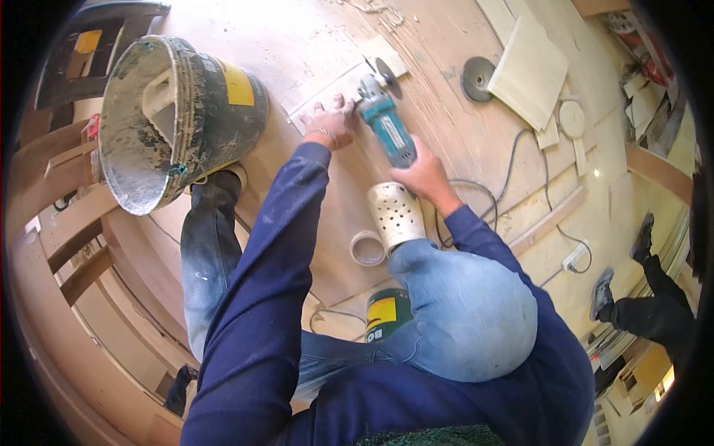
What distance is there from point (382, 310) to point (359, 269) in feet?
0.431

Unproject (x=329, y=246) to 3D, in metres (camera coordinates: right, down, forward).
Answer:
(-0.077, 0.058, 0.618)

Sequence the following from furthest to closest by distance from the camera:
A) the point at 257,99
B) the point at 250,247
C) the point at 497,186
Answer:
the point at 497,186, the point at 257,99, the point at 250,247

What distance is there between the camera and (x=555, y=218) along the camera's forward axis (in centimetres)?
54.6

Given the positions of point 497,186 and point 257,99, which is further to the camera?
point 497,186

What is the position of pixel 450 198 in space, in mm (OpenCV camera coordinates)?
(161, -46, 383)

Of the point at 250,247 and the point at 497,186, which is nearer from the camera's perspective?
the point at 250,247

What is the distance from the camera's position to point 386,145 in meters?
0.414

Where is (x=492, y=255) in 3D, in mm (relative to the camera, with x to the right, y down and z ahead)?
(222, 50, 332)

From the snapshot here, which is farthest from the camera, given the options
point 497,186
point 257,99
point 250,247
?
point 497,186

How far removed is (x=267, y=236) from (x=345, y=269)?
0.430 m

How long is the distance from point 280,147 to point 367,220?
0.287m

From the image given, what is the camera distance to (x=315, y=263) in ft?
2.141

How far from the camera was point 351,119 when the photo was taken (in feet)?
1.579

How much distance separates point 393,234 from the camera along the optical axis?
1.706 ft

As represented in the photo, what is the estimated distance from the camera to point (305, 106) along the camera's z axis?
1.529 feet

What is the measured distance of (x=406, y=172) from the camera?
0.416 m

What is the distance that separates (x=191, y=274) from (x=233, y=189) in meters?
0.221

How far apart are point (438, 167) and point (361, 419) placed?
40.6 centimetres

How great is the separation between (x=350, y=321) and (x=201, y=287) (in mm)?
554

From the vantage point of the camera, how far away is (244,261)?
21.4cm

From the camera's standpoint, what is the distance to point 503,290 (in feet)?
0.541
